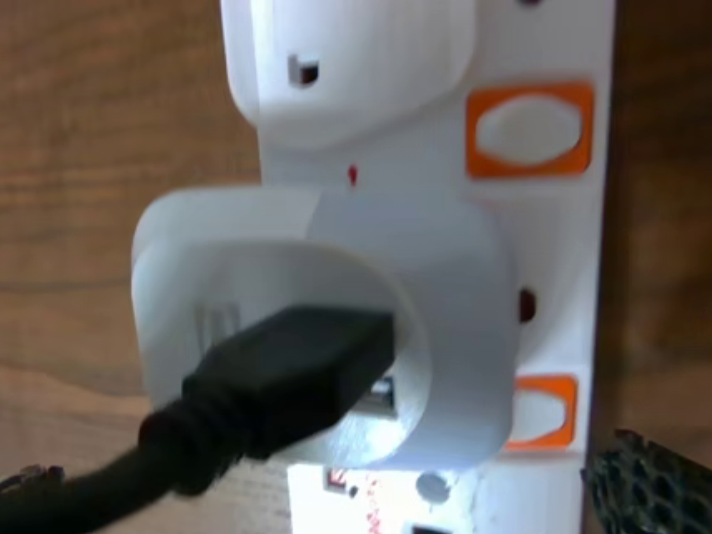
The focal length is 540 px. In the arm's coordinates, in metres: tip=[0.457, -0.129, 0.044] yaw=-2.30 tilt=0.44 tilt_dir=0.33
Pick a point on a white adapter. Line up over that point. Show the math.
White adapter: pixel (248, 250)
Spot straight below the gripper: (386, 386)
Error right in the picture ≈ -0.006 m
Error up in the picture ≈ 0.044 m
Picture right, in the arm's axes = (cos(yaw), sin(yaw)) = (cos(-2.30), sin(-2.30)) = (-0.666, -0.746)
Picture up, in the arm's axes = (-sin(yaw), cos(yaw)) = (0.746, -0.666)
Move = error right × picture right + error up × picture up = -0.006 × (-0.666, -0.746) + 0.044 × (0.746, -0.666) = (0.037, -0.025) m
Goal = tip + move = (0.457, -0.129) + (0.037, -0.025) = (0.494, -0.154) m
Length of the move = √(0.037² + (-0.025)²) = 0.045 m
Lined up before the move (within 0.02 m)? 0.045 ≥ 0.02, so no
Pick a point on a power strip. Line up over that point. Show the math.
Power strip: pixel (403, 533)
Spot straight below the gripper: (386, 386)
Error right in the picture ≈ 0.011 m
Error up in the picture ≈ -0.025 m
Picture right, in the arm's axes = (cos(yaw), sin(yaw)) = (cos(-2.30), sin(-2.30)) = (-0.666, -0.746)
Picture up, in the arm's axes = (-sin(yaw), cos(yaw)) = (0.746, -0.666)
Move = error right × picture right + error up × picture up = 0.011 × (-0.666, -0.746) + (-0.025) × (0.746, -0.666) = (-0.026, 0.008) m
Goal = tip + move = (0.457, -0.129) + (-0.026, 0.008) = (0.431, -0.121) m
Length of the move = √((-0.026)² + 0.008²) = 0.027 m
Lined up before the move (within 0.02 m)? 0.027 ≥ 0.02, so no
